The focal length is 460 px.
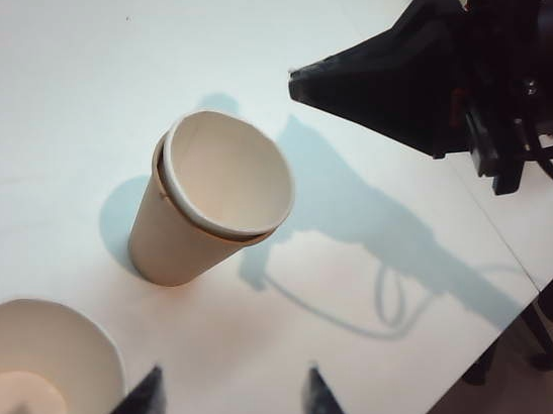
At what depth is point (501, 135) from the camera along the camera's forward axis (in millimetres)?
186

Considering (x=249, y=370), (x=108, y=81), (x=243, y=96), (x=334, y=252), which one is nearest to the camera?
(x=249, y=370)

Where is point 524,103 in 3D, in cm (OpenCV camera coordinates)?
(11.3, -4.8, 21.0)

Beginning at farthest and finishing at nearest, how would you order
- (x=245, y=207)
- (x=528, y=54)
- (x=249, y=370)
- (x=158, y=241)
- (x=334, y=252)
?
(x=334, y=252), (x=249, y=370), (x=245, y=207), (x=158, y=241), (x=528, y=54)

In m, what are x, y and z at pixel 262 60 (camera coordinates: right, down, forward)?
(-0.014, -0.148, 0.460)

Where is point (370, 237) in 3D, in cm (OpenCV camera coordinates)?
(8.5, 2.8, 41.6)

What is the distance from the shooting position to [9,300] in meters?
0.174

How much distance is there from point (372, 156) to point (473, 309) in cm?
17.8

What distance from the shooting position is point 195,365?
0.285 meters

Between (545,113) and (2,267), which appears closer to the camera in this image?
(545,113)

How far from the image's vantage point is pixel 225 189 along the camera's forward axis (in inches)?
11.39

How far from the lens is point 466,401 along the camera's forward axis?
1230 mm

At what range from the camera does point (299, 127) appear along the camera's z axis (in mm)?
440

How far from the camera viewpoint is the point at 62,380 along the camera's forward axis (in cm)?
23.2

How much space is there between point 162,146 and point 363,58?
0.360 feet

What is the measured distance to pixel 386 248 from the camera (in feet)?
1.374

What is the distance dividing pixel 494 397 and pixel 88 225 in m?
1.339

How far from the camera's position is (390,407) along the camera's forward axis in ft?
1.115

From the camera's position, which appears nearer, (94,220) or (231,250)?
(231,250)

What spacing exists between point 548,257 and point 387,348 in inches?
12.02

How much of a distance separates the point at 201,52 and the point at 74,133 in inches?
6.14

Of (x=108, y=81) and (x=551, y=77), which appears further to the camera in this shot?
(x=108, y=81)
